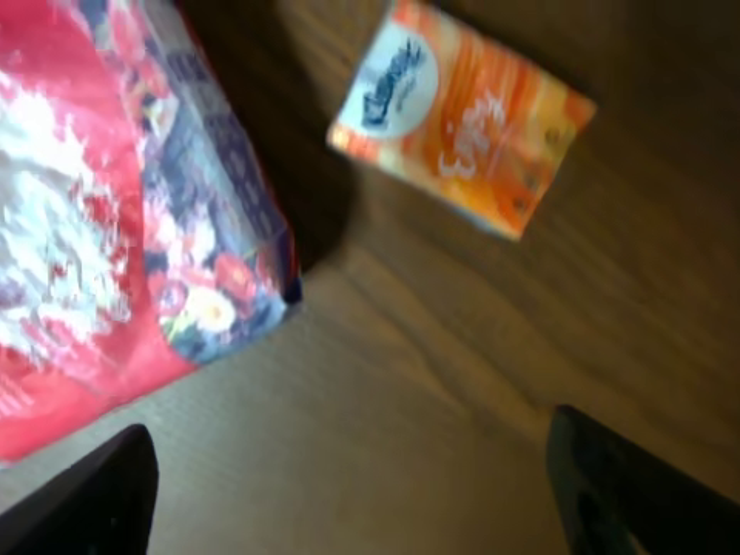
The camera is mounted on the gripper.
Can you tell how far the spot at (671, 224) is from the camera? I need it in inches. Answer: 8.0 in
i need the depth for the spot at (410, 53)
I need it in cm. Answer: 15.5 cm
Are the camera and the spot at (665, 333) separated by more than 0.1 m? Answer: yes
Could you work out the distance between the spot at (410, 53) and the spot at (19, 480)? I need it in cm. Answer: 24.2 cm
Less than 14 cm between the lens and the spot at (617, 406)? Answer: no
